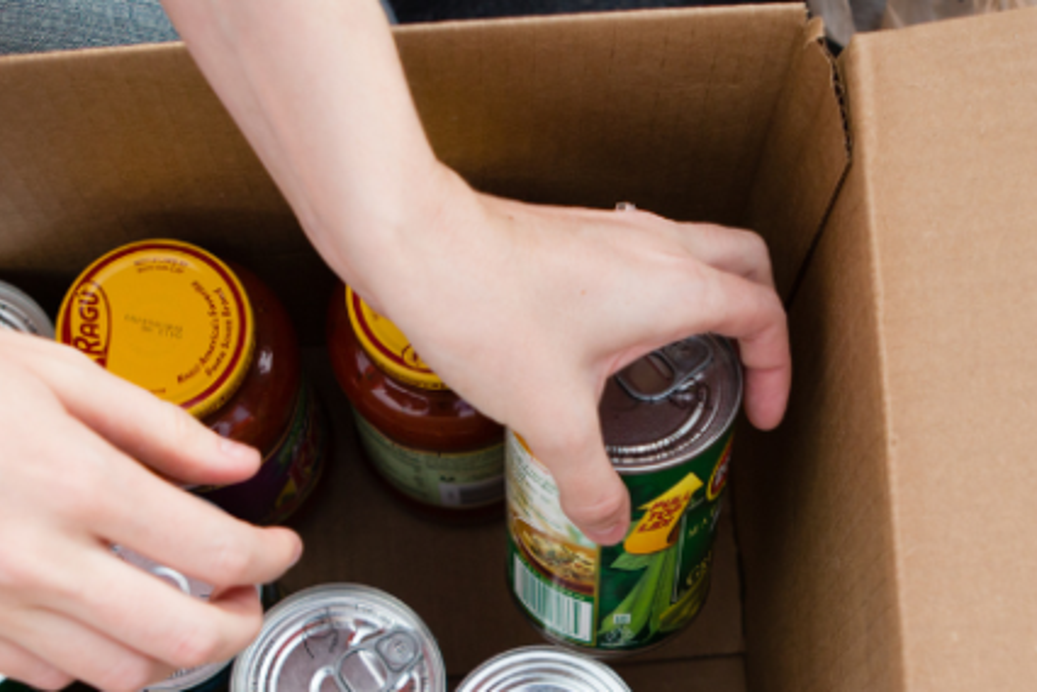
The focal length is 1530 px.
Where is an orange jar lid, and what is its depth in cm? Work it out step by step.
Location: (161, 320)
Endpoints: (74, 281), (244, 359)
Size in the image = √((244 − 74)² + (359 − 281)²) = 187 px
True size ≈ 6.9 cm
Distance from the camera = focal length × true size / size in the image = 1530 × 6.9 / 187 = 56.5 cm
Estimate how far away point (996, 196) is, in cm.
47.0
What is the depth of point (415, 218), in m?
0.421
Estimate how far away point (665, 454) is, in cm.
51.4
